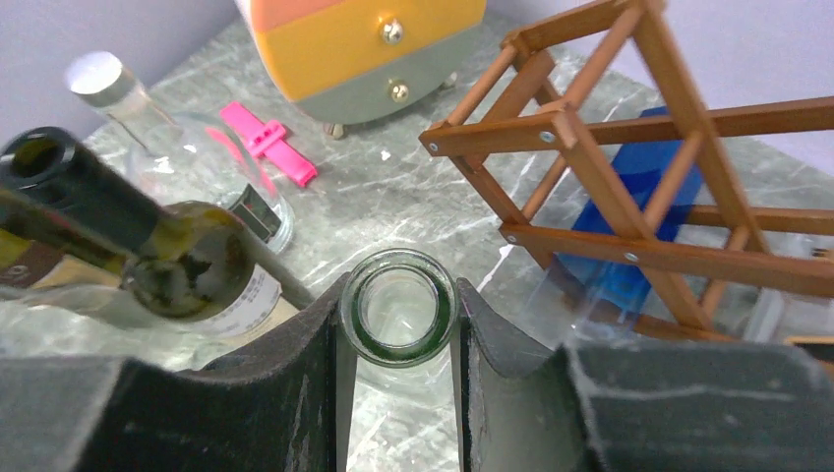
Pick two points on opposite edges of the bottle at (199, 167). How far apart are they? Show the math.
True size ≈ 22.8 cm
Edge pixels: (67, 86), (293, 225)
Size in the image = √((293 − 67)² + (225 − 86)²) = 265 px
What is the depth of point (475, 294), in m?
0.123
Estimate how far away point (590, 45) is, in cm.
53.4
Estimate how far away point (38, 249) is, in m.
0.288
